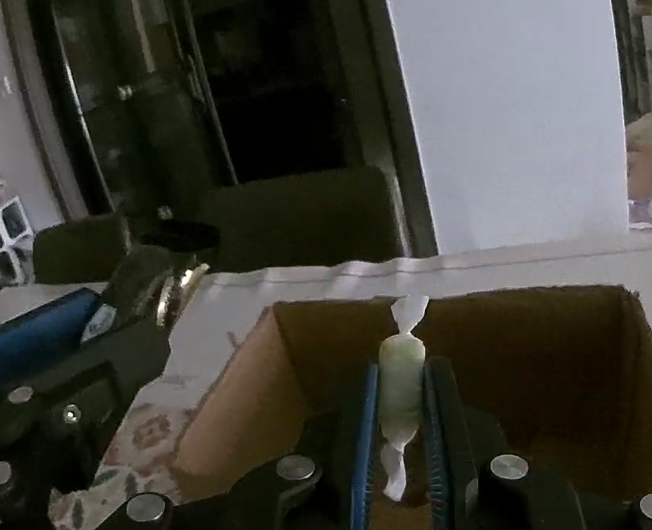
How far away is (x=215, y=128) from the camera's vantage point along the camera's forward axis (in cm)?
165.5

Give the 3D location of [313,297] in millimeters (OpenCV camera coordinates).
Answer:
(-16, 42, 642)

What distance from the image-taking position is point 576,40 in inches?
41.89

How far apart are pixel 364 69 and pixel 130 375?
1439 millimetres

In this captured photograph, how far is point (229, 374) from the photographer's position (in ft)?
0.927

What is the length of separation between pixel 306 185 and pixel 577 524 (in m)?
0.725

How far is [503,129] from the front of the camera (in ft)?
4.095

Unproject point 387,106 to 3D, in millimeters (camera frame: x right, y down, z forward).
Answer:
(166, -445, 1333)

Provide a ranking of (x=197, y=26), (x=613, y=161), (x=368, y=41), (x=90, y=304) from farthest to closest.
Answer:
(x=197, y=26) → (x=368, y=41) → (x=613, y=161) → (x=90, y=304)

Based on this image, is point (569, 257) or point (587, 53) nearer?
point (569, 257)

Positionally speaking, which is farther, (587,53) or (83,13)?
(83,13)

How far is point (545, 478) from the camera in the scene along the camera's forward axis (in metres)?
0.072

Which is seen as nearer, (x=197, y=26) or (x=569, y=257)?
(x=569, y=257)

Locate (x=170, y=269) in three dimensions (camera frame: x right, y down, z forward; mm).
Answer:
(-48, 2, 146)

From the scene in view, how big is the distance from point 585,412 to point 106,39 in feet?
6.328

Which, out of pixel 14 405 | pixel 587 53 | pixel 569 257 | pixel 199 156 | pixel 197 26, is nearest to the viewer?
pixel 14 405

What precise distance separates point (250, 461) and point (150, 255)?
0.591 feet

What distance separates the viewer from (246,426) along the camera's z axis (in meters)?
0.288

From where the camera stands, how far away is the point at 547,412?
11.65 inches

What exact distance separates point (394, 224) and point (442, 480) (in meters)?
0.634

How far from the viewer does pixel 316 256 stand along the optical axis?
75.4 cm

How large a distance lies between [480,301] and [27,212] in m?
2.325

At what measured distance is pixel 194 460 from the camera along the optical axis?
0.237m
